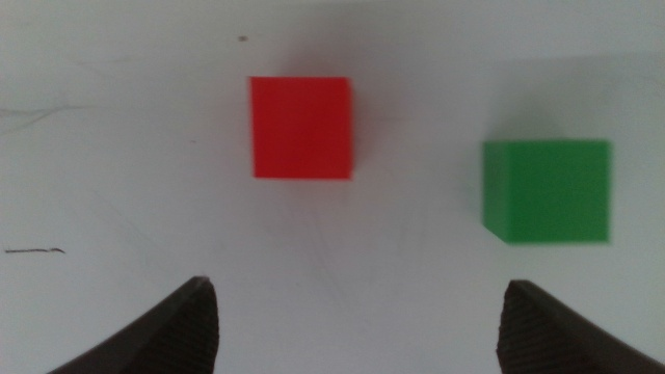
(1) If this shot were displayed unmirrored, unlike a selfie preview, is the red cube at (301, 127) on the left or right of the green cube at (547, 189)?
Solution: Left
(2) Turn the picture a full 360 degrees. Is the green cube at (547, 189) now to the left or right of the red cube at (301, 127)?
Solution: Right
